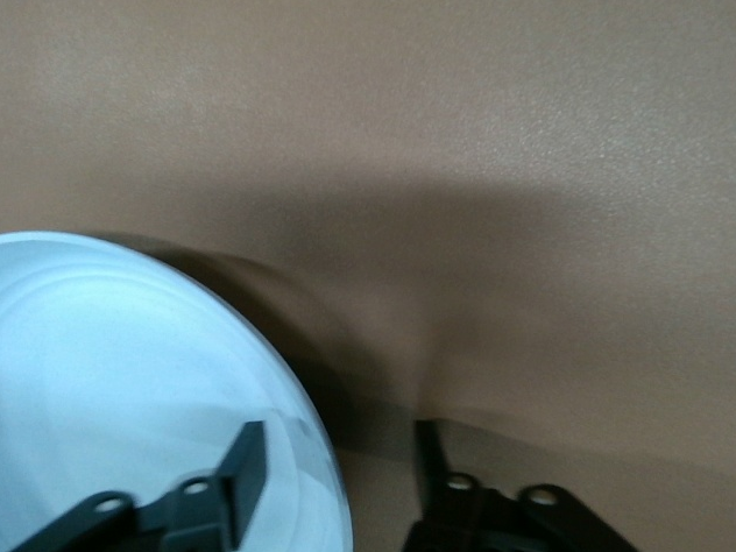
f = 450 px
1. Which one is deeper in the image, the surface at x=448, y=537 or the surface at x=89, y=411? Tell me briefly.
My answer is the surface at x=89, y=411.
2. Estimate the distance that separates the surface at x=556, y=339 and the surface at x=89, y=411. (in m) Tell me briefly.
Approximately 0.189 m.
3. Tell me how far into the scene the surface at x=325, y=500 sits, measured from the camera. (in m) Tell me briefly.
Around 0.159 m.
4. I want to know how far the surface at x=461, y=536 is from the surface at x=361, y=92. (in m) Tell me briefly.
Best guess: 0.125 m.
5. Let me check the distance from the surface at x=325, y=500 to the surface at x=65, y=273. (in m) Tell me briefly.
It's about 0.130 m.
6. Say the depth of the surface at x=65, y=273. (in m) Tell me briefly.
About 0.172 m from the camera.
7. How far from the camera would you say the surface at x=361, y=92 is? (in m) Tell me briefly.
Depth: 0.144 m.
